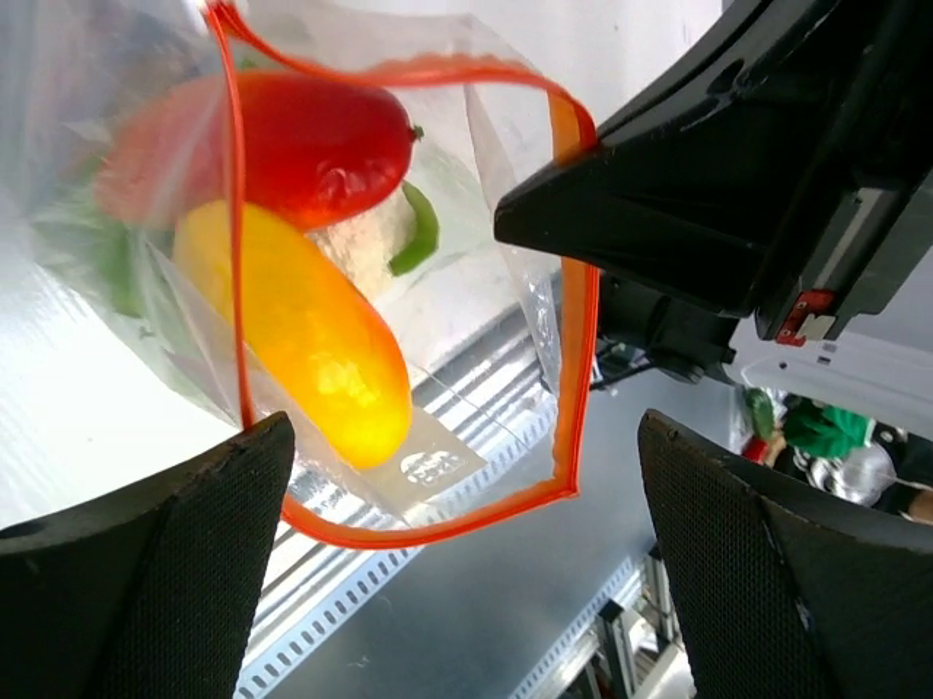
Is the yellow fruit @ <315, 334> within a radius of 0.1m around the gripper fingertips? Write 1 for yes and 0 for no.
1
